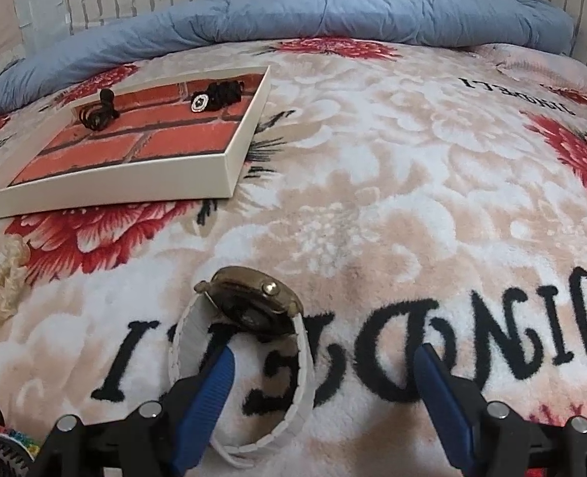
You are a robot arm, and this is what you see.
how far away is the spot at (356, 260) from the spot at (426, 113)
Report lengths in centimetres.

22.7

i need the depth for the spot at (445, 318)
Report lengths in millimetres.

131

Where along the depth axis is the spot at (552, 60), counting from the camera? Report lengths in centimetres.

51.0

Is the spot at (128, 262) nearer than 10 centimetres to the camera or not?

nope

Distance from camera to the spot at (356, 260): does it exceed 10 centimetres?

yep

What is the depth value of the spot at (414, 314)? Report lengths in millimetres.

135

